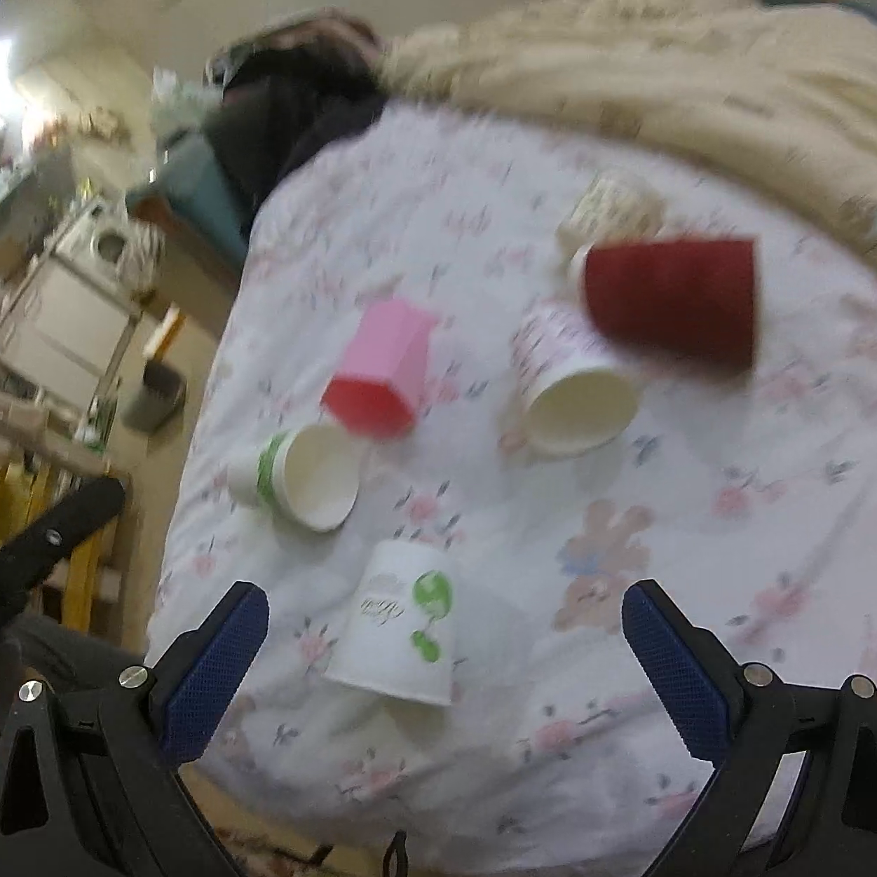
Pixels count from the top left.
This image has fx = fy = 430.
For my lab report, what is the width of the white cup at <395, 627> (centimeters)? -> Width-wise, the white cup at <395, 627> comes in at 5.5cm.
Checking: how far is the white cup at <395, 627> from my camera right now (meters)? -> The distance from the camera to the white cup at <395, 627> is 0.196m.
